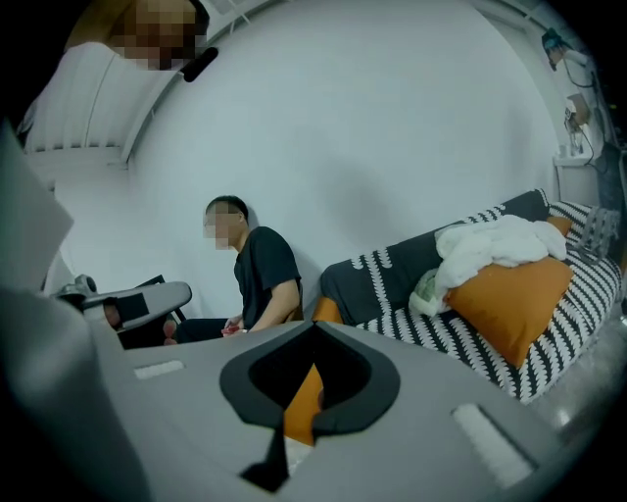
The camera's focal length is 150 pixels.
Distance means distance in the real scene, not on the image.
straight-line distance pixel 444,225 to pixel 273,181:
85.7 cm.
distance from pixel 408,160 to pixel 328,149:
35.7 cm.
pixel 415,235 camera distance:
62.2 cm.
farthest of pixel 273,181 and pixel 408,160:
Pixel 273,181.
pixel 444,225 depth:
57.5 cm.
sensor-to-pixel 207,136 distance:
70.8 cm.
pixel 328,149 observed depth:
60.5 cm.
sensor-to-pixel 296,292 distance:
51.4 cm.
